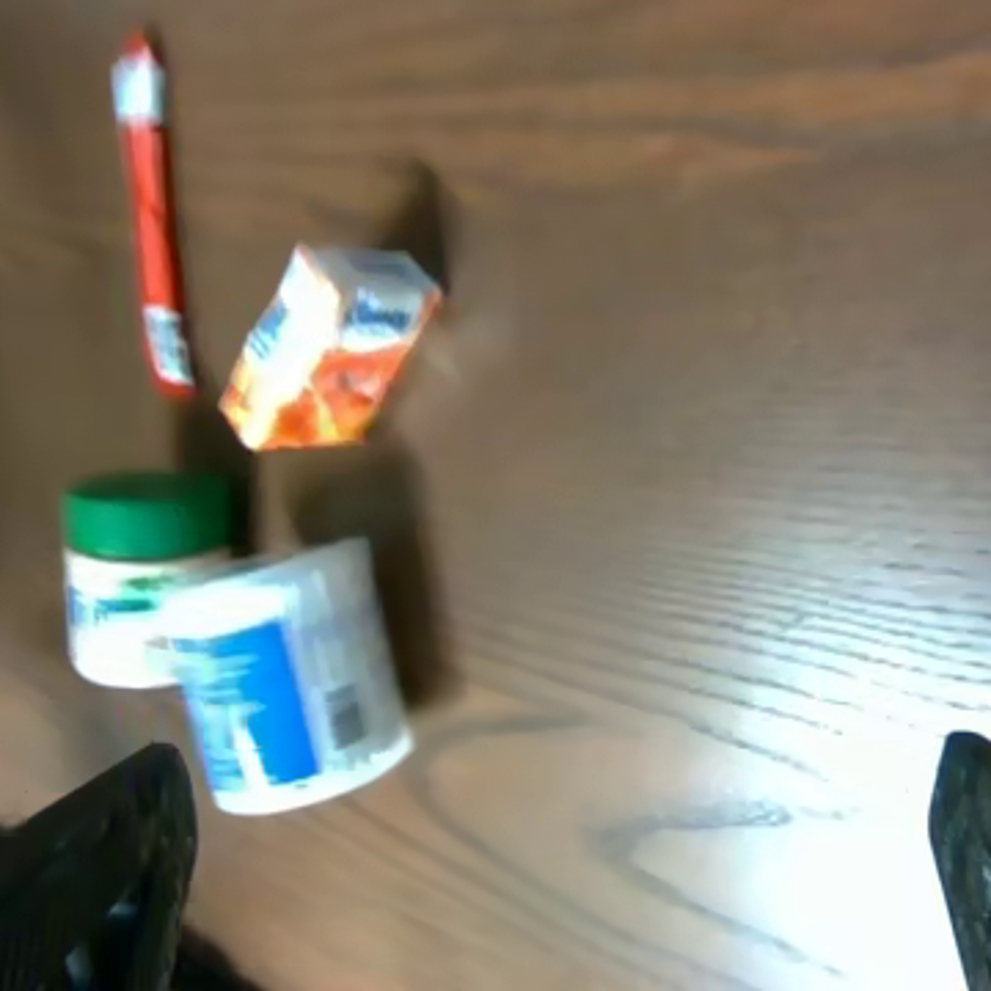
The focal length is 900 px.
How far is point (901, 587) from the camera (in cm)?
24.3
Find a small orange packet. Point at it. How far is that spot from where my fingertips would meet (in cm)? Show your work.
Where the fingertips would meet: pixel (546, 819), depth ≈ 9.5 cm
Small orange packet: pixel (356, 301), depth ≈ 28.4 cm
Ahead = object depth - fingertip depth = 28.4 - 9.5 = 18.9 cm
Right of the fingertips ≈ -6.1 cm
Down from the fingertips ≈ -9.5 cm
Distance = √(ahead² + right² + down²) = √(18.9² + (-6.1)² + (-9.5)²) = 22.0 cm
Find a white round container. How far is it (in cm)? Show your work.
Pixel: (276, 651)
Edge pixels: (254, 567), (320, 800)
Size in the image = √((320 - 254)² + (800 - 567)²) = 242 px
Physical size ≈ 8.4 cm
Depth = focal length · physical size / size in the image = 900 · 8.4 / 242 = 31.2 cm
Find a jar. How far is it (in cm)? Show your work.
Pixel: (144, 518)
Edge pixels: (147, 474), (147, 686)
Size in the image = 686 - 474 = 212 px
Physical size ≈ 9.0 cm
Depth = focal length · physical size / size in the image = 900 · 9.0 / 212 = 38.2 cm
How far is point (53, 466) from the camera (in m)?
0.503
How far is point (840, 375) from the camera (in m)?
0.243
